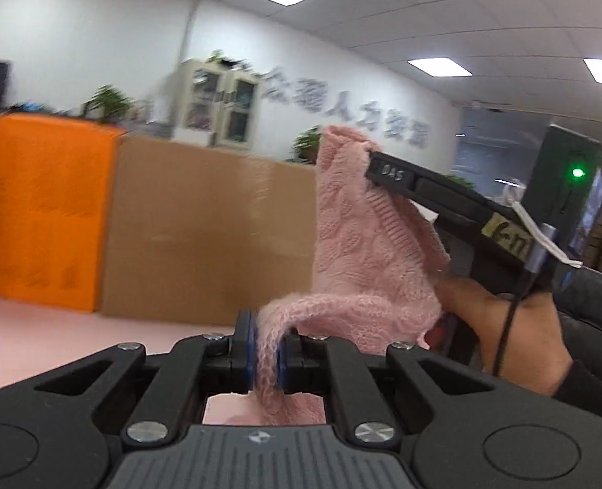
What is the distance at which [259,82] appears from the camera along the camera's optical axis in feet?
12.551

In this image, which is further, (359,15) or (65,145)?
(359,15)

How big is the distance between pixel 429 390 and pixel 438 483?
2.8cm

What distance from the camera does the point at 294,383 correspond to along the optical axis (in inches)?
3.99

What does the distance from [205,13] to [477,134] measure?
14.068ft

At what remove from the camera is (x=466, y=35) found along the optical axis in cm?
309.3

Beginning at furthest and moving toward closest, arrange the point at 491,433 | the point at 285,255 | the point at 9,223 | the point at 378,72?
the point at 378,72
the point at 285,255
the point at 9,223
the point at 491,433

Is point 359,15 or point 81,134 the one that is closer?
point 81,134

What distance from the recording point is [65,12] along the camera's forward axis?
292.1cm

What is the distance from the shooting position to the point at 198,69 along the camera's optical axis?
3541mm

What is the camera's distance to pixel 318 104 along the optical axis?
4.322m

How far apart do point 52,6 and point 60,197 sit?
3985mm

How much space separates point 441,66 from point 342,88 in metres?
1.256

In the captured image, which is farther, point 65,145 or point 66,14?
point 66,14

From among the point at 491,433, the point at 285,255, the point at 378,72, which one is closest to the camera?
the point at 491,433

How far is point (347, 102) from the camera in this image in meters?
4.491

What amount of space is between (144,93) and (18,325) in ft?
12.016

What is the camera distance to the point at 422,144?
5195 mm

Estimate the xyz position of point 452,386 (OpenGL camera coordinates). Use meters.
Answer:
(0.036, -0.033, -0.083)

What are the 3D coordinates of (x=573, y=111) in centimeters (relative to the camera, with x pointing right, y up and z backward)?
(355.6, 163.4, -388.3)

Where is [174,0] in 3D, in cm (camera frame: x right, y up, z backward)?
(-127.9, 259.6, -339.0)

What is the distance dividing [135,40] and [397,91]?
3.323 metres

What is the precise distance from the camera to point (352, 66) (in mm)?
4419
